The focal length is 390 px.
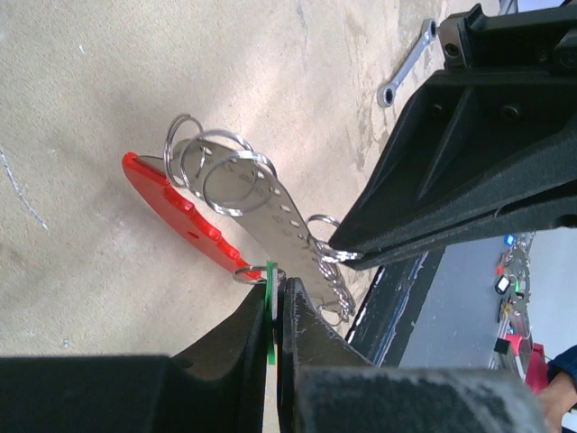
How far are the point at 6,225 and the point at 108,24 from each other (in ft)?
0.316

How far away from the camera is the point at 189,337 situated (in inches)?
8.93

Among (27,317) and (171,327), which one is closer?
(27,317)

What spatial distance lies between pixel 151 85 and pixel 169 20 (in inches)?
1.37

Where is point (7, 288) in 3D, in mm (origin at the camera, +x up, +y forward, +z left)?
(-29, 158, 113)

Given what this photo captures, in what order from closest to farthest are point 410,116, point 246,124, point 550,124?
point 550,124
point 410,116
point 246,124

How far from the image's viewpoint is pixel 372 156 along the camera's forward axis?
1.167 ft

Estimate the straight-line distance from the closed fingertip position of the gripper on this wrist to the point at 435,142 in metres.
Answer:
0.084

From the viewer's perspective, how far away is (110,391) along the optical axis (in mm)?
31

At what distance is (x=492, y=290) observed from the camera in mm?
711

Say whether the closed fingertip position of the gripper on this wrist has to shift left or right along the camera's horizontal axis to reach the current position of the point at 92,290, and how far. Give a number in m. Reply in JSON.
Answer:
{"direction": "left", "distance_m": 0.089}

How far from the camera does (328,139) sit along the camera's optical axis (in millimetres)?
305

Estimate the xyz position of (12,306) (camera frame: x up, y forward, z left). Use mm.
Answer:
(-36, 160, 112)

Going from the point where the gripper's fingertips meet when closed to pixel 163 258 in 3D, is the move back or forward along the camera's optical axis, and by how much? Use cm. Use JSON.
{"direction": "forward", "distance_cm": 6.0}

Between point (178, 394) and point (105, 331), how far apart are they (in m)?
0.177

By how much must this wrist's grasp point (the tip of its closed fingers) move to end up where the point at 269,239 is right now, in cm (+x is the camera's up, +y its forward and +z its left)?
(1.5, 1.8, 0.6)

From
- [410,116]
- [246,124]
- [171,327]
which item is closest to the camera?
[410,116]

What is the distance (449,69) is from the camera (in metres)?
0.159

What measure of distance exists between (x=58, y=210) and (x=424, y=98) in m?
0.162

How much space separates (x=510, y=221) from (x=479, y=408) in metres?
0.124

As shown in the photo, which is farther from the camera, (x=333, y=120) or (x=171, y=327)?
(x=333, y=120)

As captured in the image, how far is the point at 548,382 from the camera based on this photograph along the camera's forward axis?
35.48 inches

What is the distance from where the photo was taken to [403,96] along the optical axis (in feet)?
1.262

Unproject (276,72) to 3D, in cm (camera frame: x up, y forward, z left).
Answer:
(9.4, 25.5, 0.8)

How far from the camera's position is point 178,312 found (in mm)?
219

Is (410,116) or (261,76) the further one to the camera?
(261,76)
